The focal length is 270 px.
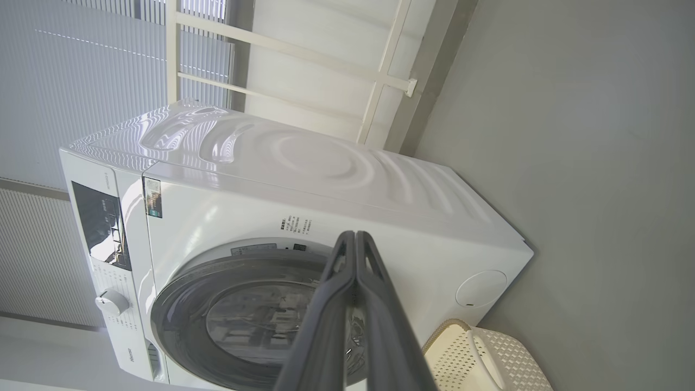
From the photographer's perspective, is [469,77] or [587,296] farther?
[469,77]

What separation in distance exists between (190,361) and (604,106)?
2.740 ft

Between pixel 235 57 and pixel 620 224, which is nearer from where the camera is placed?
pixel 620 224

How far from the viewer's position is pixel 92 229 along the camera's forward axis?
0.386m

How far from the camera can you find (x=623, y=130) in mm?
363

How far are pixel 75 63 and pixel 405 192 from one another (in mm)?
1195

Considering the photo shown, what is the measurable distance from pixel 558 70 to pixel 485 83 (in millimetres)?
221

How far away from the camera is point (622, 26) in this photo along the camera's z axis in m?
0.374

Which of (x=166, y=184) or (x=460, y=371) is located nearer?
(x=166, y=184)

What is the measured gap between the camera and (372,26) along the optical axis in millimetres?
885

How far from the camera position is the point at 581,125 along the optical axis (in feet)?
1.403

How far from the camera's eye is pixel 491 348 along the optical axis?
0.398 metres

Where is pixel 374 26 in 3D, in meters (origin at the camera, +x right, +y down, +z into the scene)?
(0.088, -0.552, 0.886)

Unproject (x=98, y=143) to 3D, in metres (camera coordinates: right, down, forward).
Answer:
(-0.353, -0.069, 0.363)

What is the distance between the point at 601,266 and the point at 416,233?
266 millimetres

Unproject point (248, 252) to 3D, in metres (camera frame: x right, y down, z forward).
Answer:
(-0.145, 0.088, 0.387)

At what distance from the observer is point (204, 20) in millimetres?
751

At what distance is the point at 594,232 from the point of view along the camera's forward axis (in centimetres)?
38.6

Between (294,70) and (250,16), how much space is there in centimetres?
20.6

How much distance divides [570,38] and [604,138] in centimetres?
21.0

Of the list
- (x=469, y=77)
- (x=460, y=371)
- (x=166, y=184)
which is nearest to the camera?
(x=166, y=184)

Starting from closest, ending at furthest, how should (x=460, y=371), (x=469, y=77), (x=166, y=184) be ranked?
(x=166, y=184)
(x=460, y=371)
(x=469, y=77)

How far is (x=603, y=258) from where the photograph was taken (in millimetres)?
367
